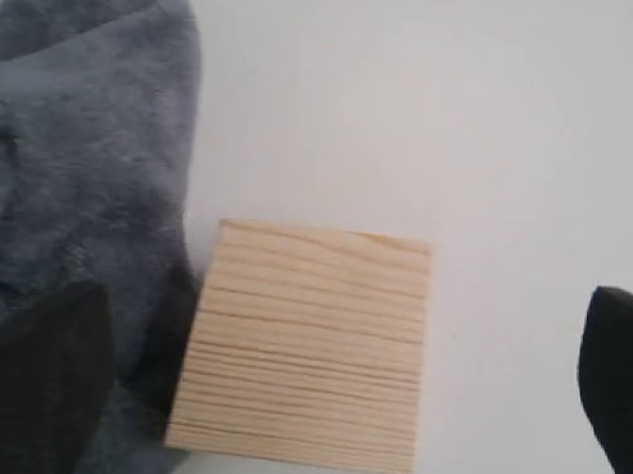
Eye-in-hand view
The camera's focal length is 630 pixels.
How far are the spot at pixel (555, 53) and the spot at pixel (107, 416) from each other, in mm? 295 mm
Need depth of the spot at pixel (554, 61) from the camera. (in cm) 35.2 cm
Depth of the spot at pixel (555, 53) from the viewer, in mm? 353 mm
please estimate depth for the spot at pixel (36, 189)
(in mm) 223 mm
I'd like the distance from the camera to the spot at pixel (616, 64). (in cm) 35.1 cm
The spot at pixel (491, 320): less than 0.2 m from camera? no
